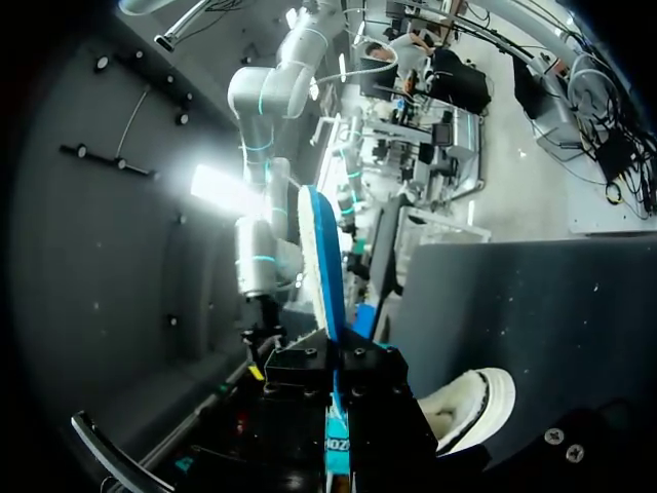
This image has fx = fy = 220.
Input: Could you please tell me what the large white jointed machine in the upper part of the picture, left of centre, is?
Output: A robot arm
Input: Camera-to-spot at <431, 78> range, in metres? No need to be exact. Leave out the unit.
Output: 1.3
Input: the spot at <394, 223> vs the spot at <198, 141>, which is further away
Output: spot at <198, 141>
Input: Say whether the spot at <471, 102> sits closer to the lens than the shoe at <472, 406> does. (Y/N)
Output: N
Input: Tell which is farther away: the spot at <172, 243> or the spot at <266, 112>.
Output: spot at <172, 243>
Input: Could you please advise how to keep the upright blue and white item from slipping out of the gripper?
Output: Keep a steady, gentle grip
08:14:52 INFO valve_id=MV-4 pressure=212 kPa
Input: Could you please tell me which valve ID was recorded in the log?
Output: MV-4
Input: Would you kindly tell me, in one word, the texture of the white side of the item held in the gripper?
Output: Fuzzy
